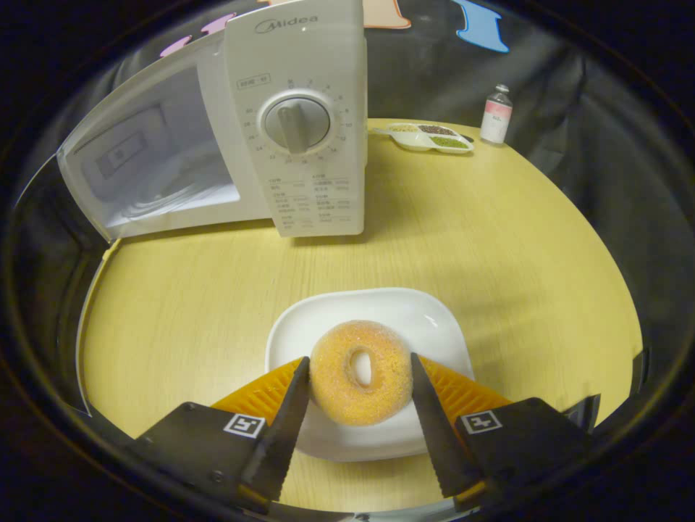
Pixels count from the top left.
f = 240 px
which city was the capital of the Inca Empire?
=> Cusco
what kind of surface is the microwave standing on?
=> A light yellow wood-look tabletop
At what distance from the camera does the white plate at pixel 429,319 appear in m?
=> It's roughly 0.156 meters from the lens.
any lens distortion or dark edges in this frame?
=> Yes, it has strong fisheye distortion and the corners are black.
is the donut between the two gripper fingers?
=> Yes, it sits between the two fingers.
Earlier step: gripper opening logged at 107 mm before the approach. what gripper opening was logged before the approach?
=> 107 mm
Check whether the distance from the camera to the microwave oven at pixel 299,123 is below 0.2 meters. True or false?
=> true
